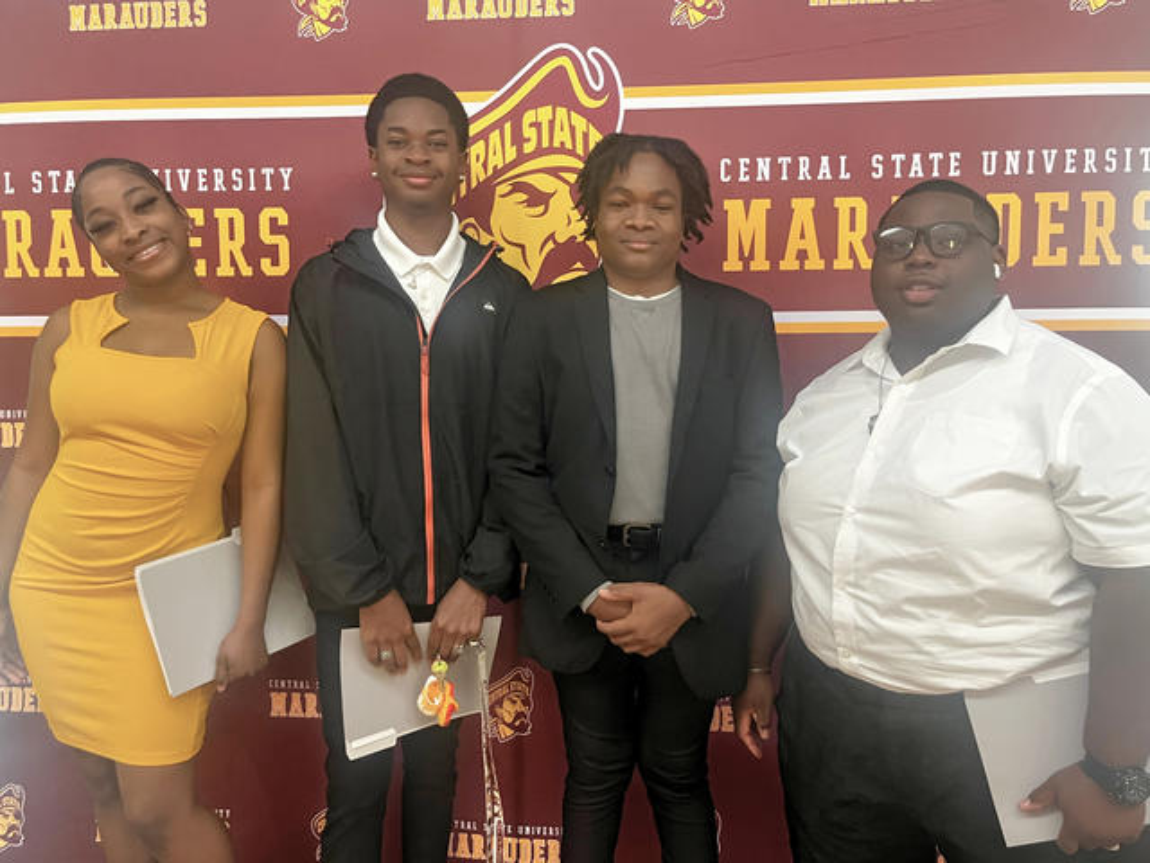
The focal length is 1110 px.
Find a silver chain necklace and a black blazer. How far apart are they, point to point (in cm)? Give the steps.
Silver chain necklace: pixel (881, 392), depth ≈ 153.6 cm
Black blazer: pixel (584, 450), depth ≈ 169.4 cm
Offset in the image plane ≈ 41.8 cm
Depth offset = 169.4 - 153.6 = 15.8 cm
Straight-line distance = √(offset in the image plane² + depth offset²) = √(41.8² + 15.8²) = 44.7 cm
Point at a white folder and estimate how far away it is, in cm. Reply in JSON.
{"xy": [1030, 743], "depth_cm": 144.3}
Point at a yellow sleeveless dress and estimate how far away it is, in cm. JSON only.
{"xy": [126, 522], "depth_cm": 177.1}
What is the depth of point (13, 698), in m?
2.353
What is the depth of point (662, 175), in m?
1.682
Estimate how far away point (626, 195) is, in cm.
168.5
